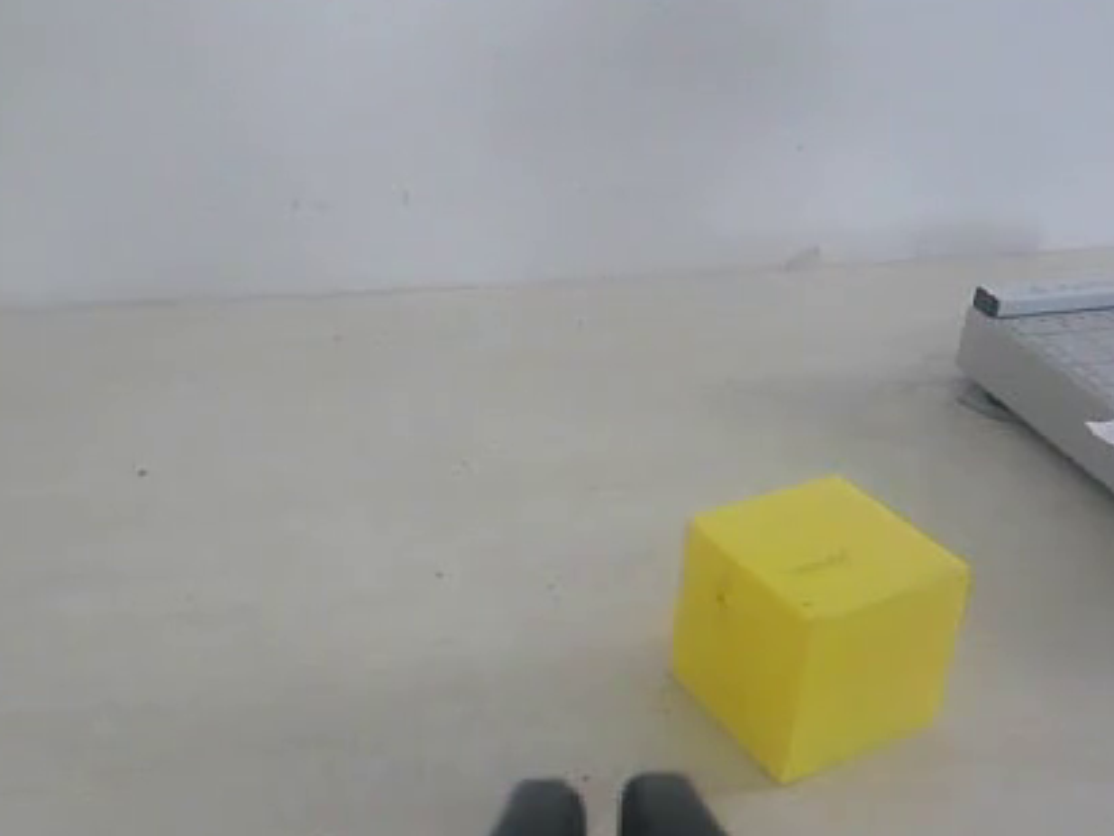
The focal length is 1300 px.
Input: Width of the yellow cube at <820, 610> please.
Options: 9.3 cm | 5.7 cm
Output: 9.3 cm
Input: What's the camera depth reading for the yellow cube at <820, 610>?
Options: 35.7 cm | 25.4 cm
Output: 35.7 cm
